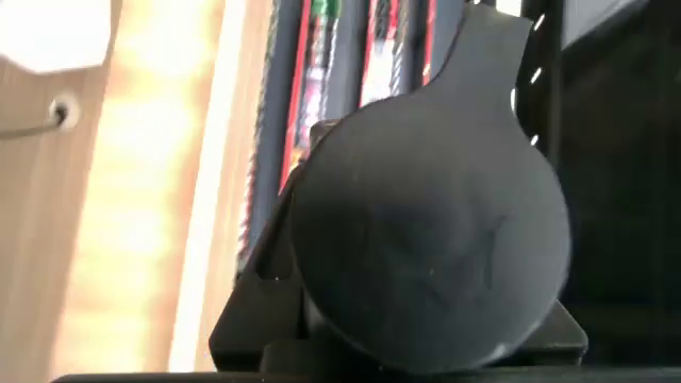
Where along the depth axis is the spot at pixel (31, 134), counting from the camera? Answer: Its depth is about 47.9 centimeters.
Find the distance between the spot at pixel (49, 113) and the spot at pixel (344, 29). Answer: About 235.8 centimeters apart.
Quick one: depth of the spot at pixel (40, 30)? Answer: 41.4 centimeters from the camera.
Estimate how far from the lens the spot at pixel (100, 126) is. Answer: The depth is 61.0 centimeters.
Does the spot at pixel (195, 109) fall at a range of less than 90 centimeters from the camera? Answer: yep
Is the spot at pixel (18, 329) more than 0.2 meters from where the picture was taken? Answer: yep
